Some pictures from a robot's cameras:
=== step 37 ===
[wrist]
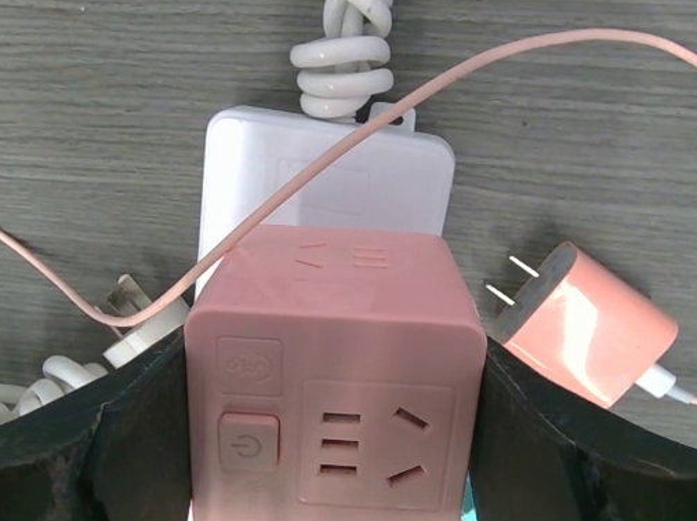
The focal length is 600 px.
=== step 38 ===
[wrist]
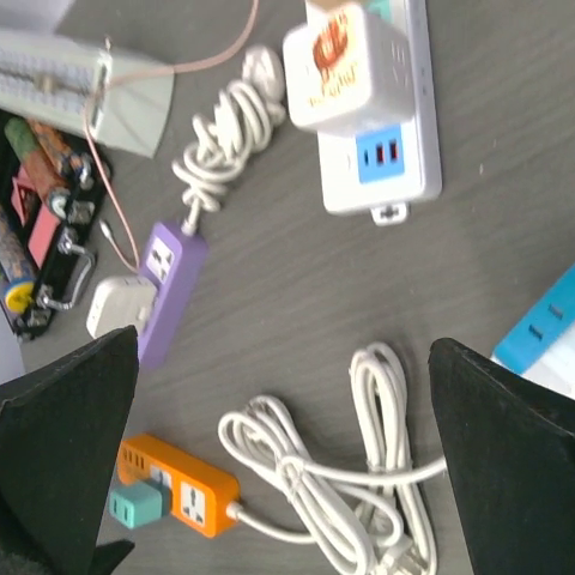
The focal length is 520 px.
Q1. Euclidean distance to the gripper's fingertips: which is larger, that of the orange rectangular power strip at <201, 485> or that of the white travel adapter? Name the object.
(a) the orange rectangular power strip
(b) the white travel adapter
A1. a

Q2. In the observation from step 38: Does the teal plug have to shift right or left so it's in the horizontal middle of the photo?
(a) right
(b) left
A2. a

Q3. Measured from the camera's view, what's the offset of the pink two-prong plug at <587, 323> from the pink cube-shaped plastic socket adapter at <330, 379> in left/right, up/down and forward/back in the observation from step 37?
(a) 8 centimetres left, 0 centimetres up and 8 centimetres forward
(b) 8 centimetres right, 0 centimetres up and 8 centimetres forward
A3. b

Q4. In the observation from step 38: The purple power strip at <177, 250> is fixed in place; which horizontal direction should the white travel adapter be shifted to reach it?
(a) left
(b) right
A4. a

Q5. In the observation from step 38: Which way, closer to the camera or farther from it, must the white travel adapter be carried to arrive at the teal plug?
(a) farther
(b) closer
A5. a

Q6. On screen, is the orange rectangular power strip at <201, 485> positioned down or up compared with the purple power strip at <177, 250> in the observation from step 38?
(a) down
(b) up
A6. a

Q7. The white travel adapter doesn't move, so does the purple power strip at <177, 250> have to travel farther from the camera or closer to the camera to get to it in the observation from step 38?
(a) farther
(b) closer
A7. b

